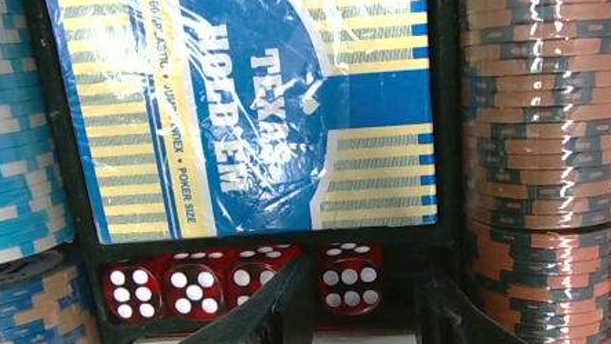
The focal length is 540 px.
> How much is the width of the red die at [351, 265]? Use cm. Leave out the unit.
1.6
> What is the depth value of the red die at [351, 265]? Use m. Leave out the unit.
0.145
